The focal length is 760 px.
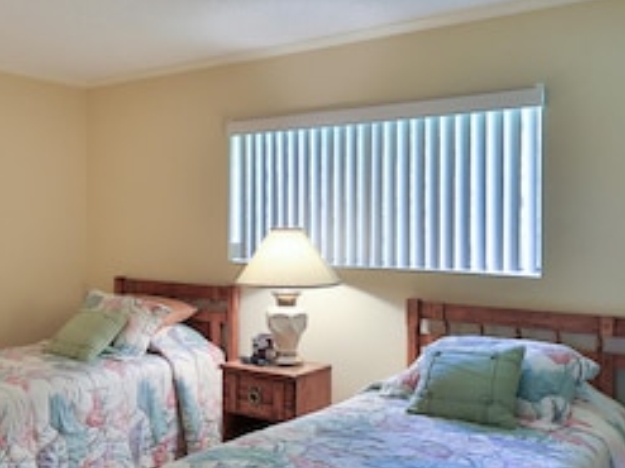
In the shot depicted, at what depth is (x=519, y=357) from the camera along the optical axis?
3143 millimetres

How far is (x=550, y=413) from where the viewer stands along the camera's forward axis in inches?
119

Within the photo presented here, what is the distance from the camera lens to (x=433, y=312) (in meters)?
3.83

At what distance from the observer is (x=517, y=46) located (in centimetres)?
371

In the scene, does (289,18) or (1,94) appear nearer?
(289,18)

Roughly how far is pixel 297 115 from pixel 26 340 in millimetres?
2332

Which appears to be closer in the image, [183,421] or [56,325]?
[183,421]

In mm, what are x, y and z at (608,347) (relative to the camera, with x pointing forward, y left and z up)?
(3507, -1235, -488)

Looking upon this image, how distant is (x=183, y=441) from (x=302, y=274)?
114 centimetres

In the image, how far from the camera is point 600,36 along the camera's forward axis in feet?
11.6

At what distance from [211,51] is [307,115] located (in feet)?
2.38

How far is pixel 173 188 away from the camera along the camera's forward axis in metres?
4.80

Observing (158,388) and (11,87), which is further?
(11,87)

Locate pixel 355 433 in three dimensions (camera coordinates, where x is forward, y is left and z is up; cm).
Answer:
(278, -14, -72)

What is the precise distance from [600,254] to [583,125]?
1.88 feet

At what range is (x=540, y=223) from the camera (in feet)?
12.0

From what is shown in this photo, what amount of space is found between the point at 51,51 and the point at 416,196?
224cm

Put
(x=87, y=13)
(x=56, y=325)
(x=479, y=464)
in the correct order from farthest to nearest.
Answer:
(x=56, y=325) > (x=87, y=13) > (x=479, y=464)

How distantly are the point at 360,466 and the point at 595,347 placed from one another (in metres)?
1.53

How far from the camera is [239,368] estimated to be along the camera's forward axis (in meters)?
3.92

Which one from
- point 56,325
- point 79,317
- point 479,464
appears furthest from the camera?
point 56,325

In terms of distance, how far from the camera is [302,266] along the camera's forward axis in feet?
12.8

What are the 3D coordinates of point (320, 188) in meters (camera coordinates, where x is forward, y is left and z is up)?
(4.27, -0.02, 0.25)
